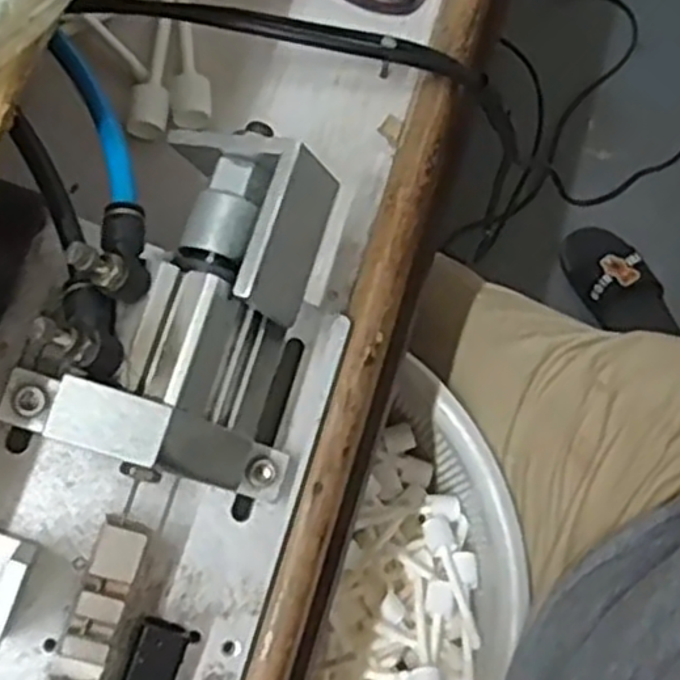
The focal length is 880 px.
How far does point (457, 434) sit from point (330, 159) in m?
0.220

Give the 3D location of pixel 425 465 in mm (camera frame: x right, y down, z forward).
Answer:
(59, 87, 613)

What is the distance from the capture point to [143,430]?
0.282 metres

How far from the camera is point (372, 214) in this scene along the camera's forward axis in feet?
1.320

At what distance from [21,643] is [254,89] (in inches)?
10.11

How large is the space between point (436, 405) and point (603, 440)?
10.5cm

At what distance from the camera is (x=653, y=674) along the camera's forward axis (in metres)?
0.331

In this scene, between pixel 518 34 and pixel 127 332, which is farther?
pixel 518 34

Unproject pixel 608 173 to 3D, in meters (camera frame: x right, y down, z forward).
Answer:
(0.365, -0.226, 1.175)

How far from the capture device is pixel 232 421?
1.037ft

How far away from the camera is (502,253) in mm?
1109

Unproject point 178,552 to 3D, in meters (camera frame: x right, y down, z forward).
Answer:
(-0.063, 0.082, 0.348)

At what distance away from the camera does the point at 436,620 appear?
22.03 inches

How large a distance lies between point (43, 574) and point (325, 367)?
0.135 meters

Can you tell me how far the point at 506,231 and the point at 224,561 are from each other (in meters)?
0.842

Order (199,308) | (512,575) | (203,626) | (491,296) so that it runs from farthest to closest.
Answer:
(491,296)
(512,575)
(203,626)
(199,308)

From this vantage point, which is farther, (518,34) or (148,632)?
(518,34)

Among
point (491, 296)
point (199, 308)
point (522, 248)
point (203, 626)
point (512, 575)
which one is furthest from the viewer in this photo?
point (522, 248)

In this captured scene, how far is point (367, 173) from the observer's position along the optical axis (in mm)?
407

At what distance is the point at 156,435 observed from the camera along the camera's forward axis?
283 millimetres

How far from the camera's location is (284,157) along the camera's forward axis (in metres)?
0.311

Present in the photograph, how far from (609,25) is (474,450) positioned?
892mm

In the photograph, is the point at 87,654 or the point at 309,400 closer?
the point at 87,654
